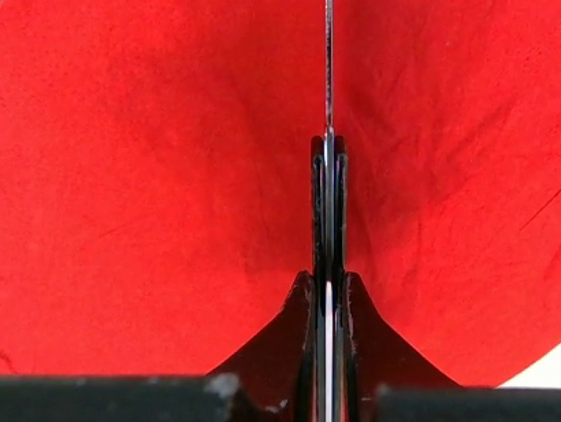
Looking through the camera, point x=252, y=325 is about 17 centimetres away.
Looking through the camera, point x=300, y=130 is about 14 centimetres away.
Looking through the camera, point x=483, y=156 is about 15 centimetres away.
